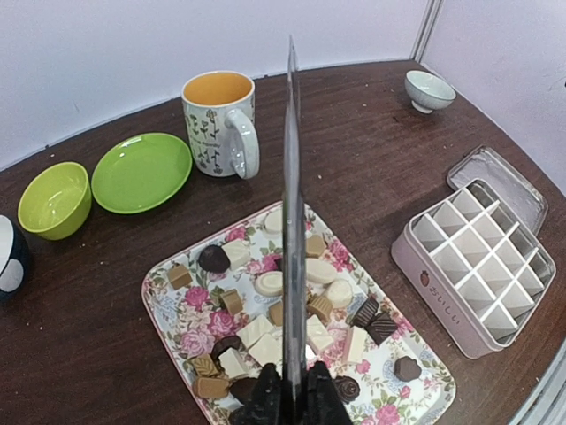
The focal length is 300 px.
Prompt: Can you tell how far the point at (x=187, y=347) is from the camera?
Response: Estimated at 26.4cm.

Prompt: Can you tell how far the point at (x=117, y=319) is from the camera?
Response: Estimated at 27.4cm.

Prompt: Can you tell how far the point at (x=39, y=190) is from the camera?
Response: Estimated at 31.1cm.

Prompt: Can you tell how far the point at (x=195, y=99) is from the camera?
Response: Estimated at 34.1cm.

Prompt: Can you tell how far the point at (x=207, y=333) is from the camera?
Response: Estimated at 27.4cm.

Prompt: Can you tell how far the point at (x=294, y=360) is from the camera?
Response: Estimated at 8.0cm.

